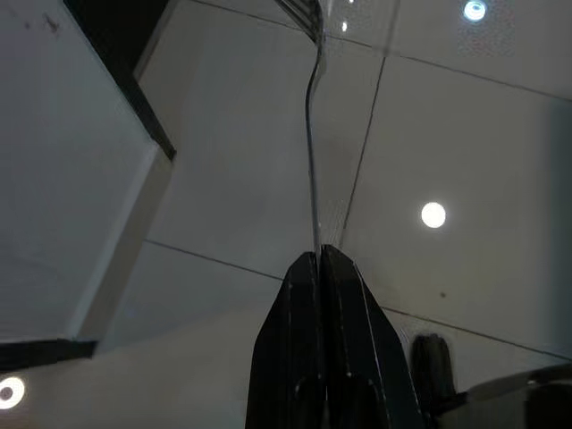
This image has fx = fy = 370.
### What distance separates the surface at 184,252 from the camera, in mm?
688 millimeters

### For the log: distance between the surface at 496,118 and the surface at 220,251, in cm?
69.3 centimeters

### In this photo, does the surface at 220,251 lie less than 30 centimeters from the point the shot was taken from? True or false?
False

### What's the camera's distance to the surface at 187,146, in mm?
762 millimeters

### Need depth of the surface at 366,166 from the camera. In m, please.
0.764 meters

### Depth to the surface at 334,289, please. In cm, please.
8.3 centimeters

